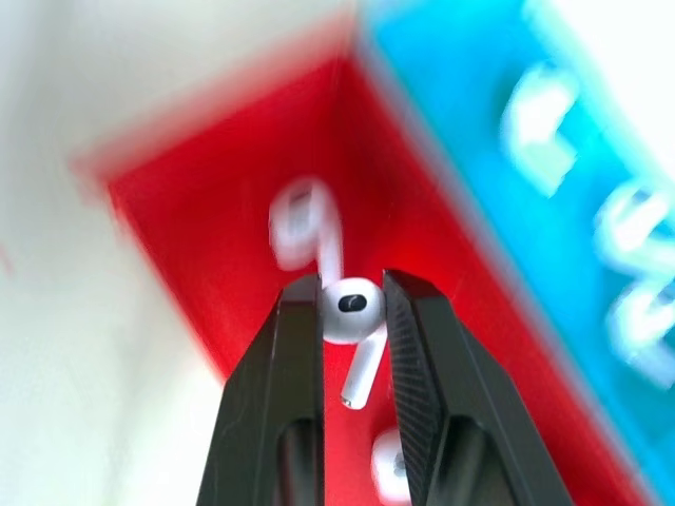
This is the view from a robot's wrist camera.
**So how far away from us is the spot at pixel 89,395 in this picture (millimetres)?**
It's about 126 millimetres away.

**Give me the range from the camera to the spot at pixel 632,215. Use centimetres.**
Maybe 15 centimetres.

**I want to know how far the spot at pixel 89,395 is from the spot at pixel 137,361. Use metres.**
Approximately 0.02 metres.

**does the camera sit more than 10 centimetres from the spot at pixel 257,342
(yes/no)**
No.

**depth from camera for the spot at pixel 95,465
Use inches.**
It's about 5 inches away.

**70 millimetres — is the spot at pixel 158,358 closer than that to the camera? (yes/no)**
No.

